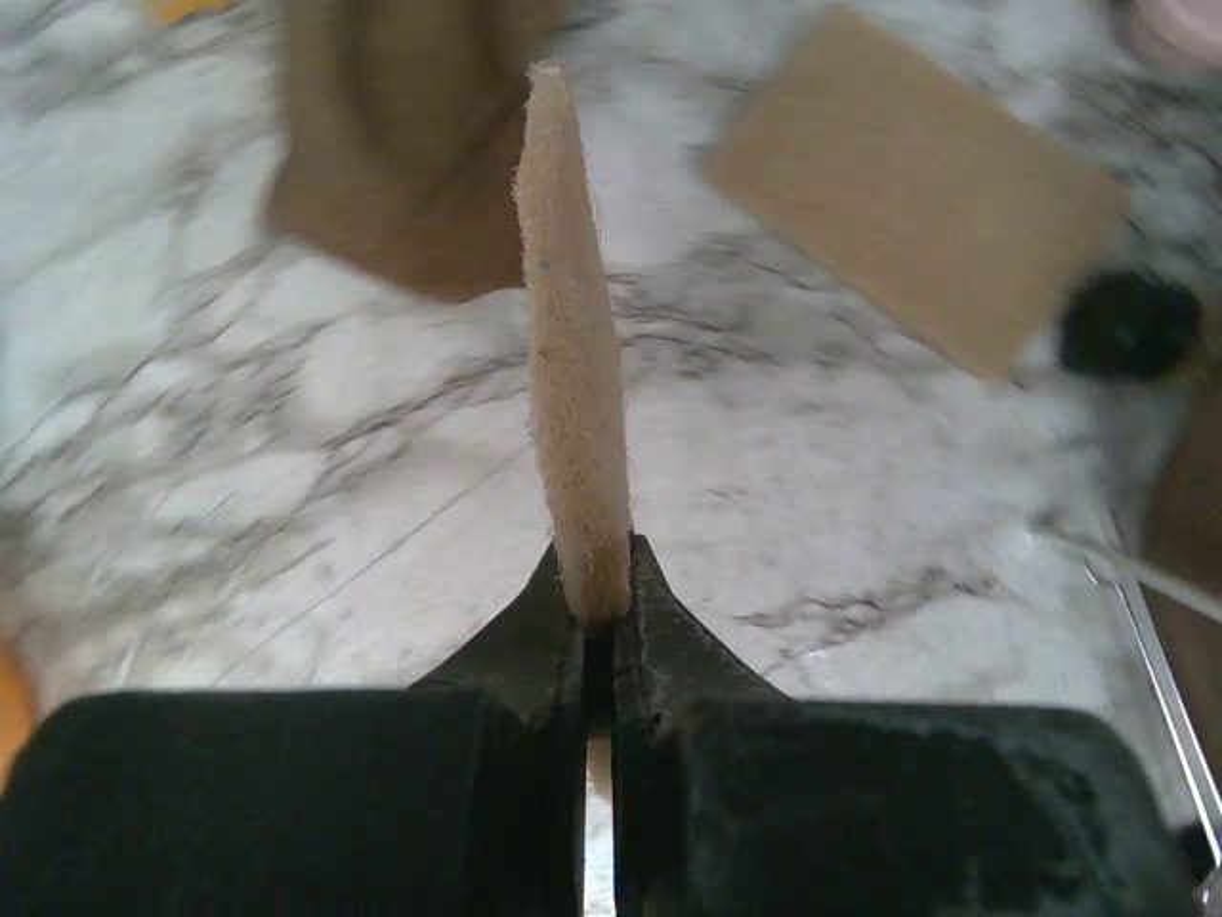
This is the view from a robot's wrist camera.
Q: Suppose the image is cut in two down the middle and only the right piece is saved. Is the part of the brown cloth at pixel (405, 90) in the saved piece?
A: No.
Q: Is the right half of the image free of the part of the brown cloth at pixel (405, 90)?
A: Yes.
